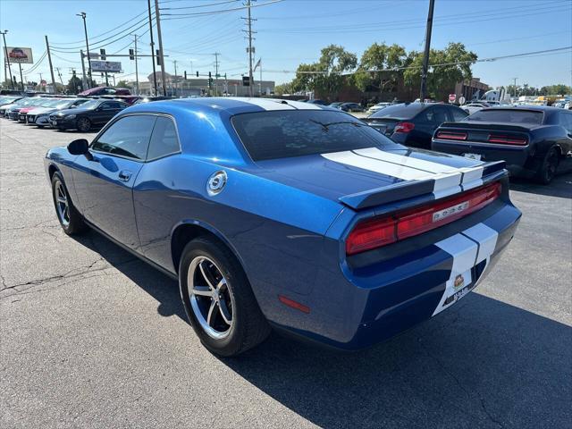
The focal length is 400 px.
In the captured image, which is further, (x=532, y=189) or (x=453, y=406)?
(x=532, y=189)

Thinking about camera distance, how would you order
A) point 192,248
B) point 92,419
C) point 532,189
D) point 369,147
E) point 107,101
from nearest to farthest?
point 92,419 → point 192,248 → point 369,147 → point 532,189 → point 107,101

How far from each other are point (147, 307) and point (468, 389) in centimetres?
230

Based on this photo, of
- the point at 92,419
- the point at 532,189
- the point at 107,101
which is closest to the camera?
the point at 92,419

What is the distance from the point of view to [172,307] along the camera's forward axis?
3.14 meters

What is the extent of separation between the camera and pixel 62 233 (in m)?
4.76

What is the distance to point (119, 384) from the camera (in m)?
2.29

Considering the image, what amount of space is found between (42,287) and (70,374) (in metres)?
1.38

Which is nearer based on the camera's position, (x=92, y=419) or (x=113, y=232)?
(x=92, y=419)

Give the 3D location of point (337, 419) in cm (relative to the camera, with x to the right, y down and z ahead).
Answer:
(26, 105, 206)

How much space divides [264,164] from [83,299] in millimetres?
1997

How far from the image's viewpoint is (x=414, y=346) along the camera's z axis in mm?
2701

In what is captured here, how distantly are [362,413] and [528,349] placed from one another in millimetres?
1360

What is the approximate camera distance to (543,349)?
2684mm

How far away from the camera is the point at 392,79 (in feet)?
216

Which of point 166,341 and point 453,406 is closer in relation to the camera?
point 453,406

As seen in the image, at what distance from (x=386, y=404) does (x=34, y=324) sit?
8.06ft

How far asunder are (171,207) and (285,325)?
113cm

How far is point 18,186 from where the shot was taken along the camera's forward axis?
7242 millimetres

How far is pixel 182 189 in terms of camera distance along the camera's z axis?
254 centimetres

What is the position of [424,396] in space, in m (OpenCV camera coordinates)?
(0.77, 1.01, 2.23)

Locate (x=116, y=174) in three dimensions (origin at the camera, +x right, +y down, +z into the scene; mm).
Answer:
(-1374, -323, 3266)

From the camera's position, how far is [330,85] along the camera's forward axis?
75625mm
